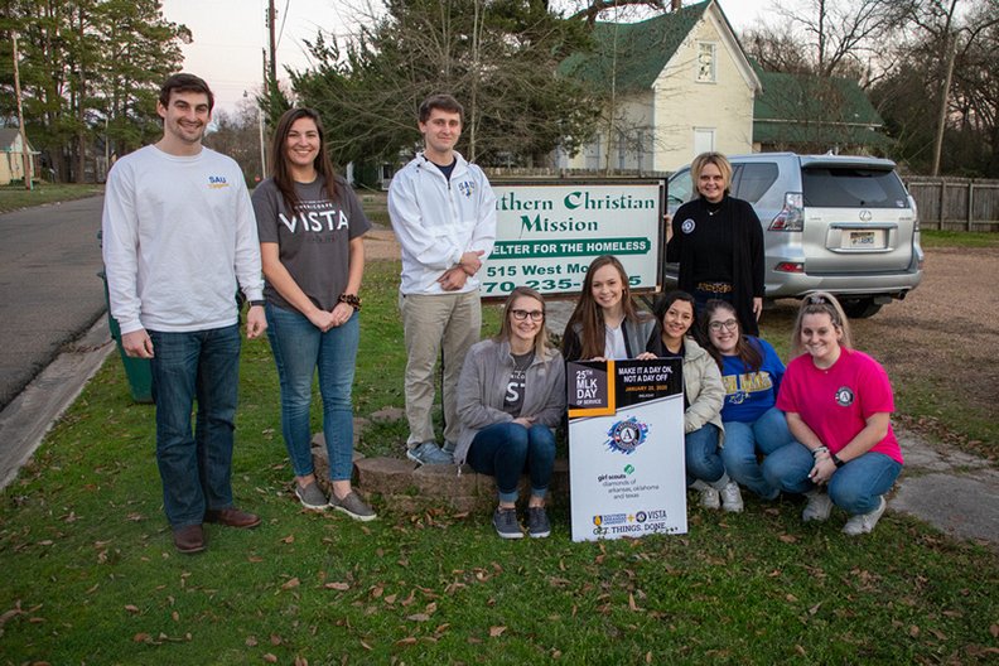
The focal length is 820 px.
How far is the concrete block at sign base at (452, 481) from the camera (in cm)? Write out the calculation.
Edge pixels: (412, 479), (483, 479)
Physical size: about 37.2 cm
Size in the image = 483 - 412 = 71 px
Distance = focal length * physical size / size in the image = 820 * 37.2 / 71 = 429.6 cm
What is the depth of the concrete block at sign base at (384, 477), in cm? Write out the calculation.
Edge pixels: (356, 471), (414, 471)
Physical size: about 31.0 cm
Size in the image = 414 - 356 = 58 px
Distance = focal length * physical size / size in the image = 820 * 31.0 / 58 = 438.3 cm
